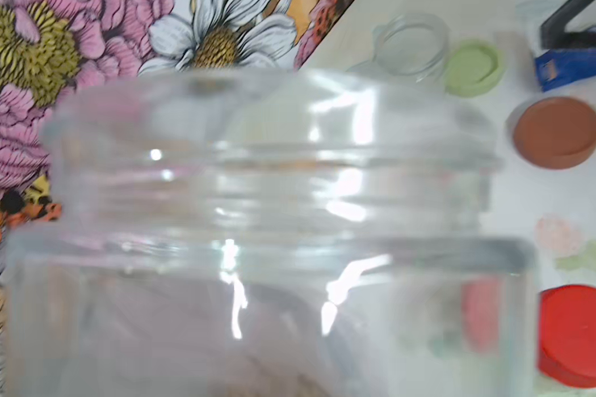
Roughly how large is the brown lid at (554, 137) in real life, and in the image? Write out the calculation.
Physical size ≈ 8.7 cm
Edge pixels: (540, 166), (574, 98)
Apparent size = sqrt((574 - 540)^2 + (166 - 98)^2) = 76 px
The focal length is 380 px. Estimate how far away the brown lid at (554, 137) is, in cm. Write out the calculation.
Distance = focal length * physical size / apparent size = 380 * 8.7 / 76 = 43.5 cm
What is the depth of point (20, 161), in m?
0.402
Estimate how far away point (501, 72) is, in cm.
50.3
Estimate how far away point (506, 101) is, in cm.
49.4
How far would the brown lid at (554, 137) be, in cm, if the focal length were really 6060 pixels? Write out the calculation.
Distance = focal length * physical size / apparent size = 6060 * 8.7 / 76 = 693.7 cm
